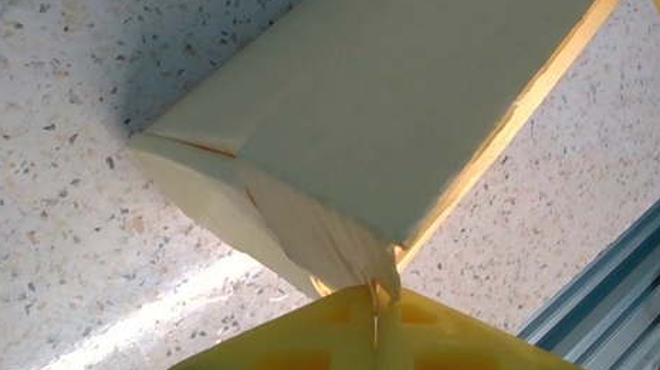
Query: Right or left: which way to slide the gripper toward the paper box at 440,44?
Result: right
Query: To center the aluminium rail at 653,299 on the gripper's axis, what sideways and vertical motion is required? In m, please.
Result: 0.195 meters to the right / 0.219 meters down
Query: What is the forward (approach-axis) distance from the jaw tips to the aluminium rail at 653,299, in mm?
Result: 220 millimeters
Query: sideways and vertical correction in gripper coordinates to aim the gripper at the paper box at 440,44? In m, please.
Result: 0.012 meters to the right / 0.035 meters up
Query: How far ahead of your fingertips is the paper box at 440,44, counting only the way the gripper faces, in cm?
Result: 3.7 centimeters
